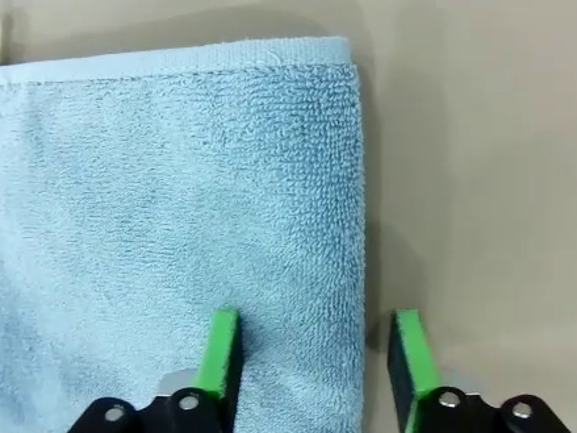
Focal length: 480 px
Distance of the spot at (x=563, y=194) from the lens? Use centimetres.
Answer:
12.7 cm
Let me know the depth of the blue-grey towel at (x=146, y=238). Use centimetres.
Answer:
14.8 cm
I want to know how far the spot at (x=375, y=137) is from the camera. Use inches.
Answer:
5.5 in
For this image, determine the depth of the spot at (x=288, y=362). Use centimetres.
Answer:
14.5 cm
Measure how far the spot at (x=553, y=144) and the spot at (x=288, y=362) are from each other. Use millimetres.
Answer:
105 mm
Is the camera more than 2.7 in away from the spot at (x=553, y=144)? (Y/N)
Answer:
Y
